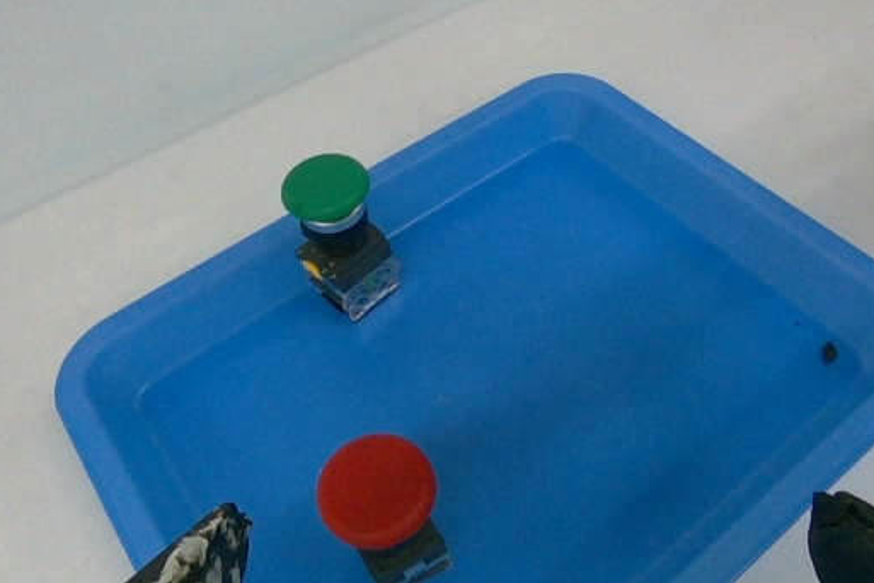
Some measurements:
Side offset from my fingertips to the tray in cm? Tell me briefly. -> Probably 6.0 cm right.
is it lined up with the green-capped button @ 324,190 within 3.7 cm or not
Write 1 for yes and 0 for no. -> 0
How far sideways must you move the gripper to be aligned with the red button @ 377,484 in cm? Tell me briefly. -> 3.9 cm left to line up with the red button @ 377,484.
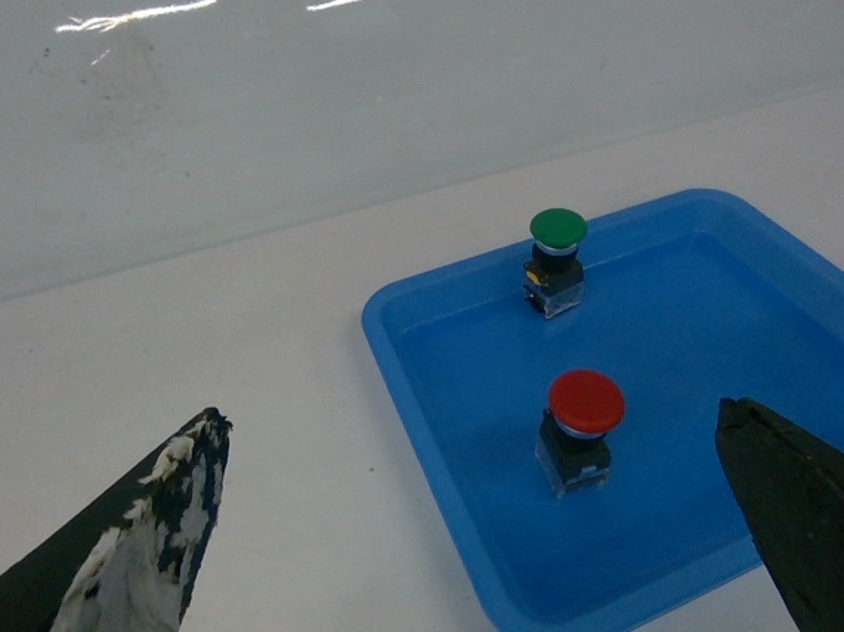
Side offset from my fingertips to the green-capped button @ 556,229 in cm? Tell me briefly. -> Probably 8.1 cm right.
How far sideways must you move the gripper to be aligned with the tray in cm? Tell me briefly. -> 20.3 cm right to line up with the tray.
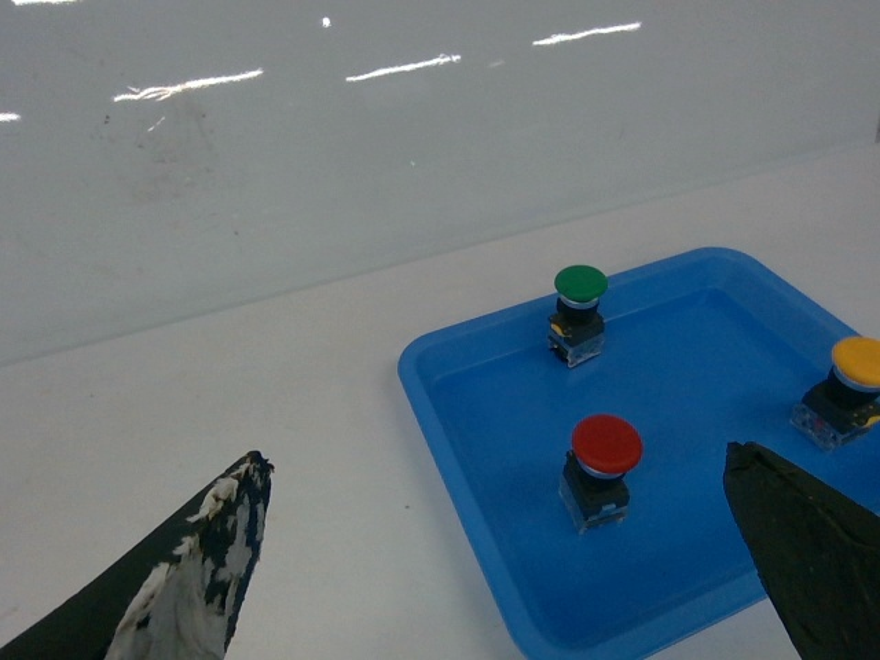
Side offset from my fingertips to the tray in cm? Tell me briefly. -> Probably 20.7 cm right.
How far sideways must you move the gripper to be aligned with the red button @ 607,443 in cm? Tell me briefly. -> 7.6 cm right to line up with the red button @ 607,443.
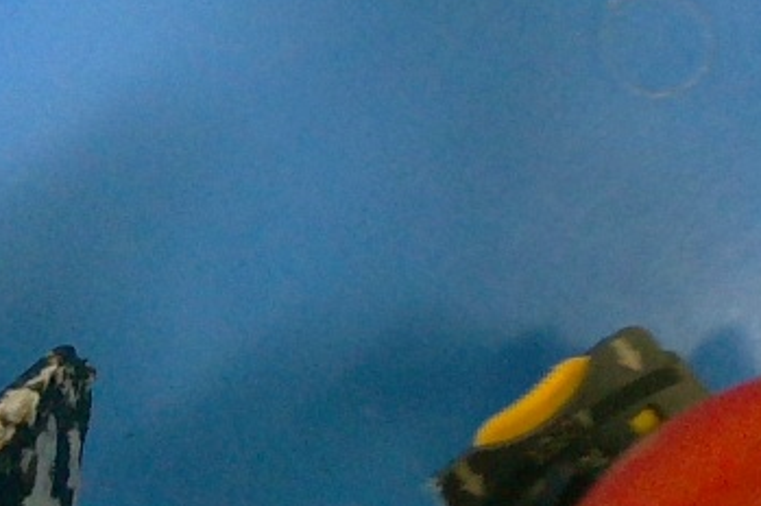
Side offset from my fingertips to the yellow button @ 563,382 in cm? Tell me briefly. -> Probably 0.9 cm right.
